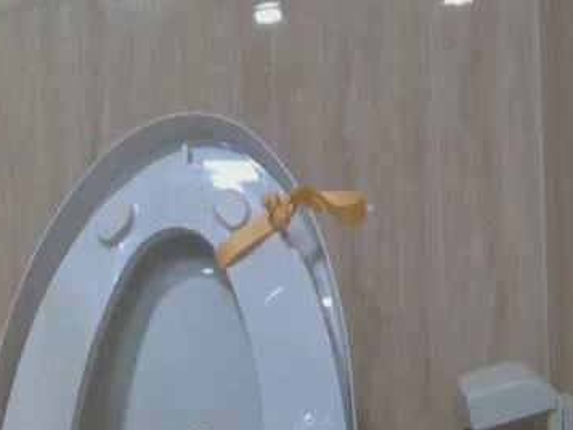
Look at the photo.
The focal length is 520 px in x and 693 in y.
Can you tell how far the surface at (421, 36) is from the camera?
0.801 m
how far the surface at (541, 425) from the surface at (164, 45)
0.696 m
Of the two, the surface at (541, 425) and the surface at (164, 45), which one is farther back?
The surface at (164, 45)
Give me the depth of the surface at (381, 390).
0.778 m
